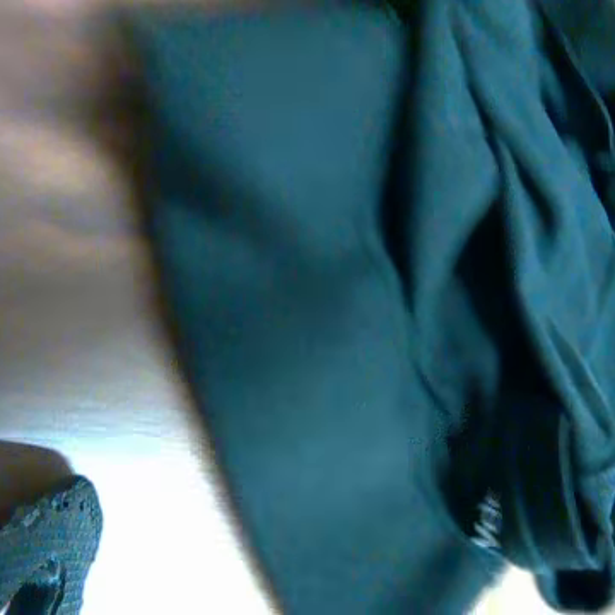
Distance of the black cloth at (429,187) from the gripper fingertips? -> ~0.083m.
